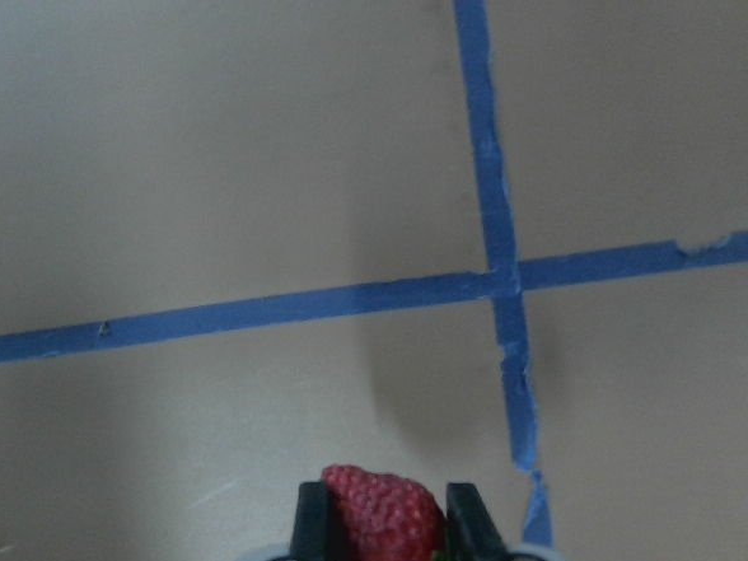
finger-to-strawberry at 386,534 gap (cm) ... 1.8
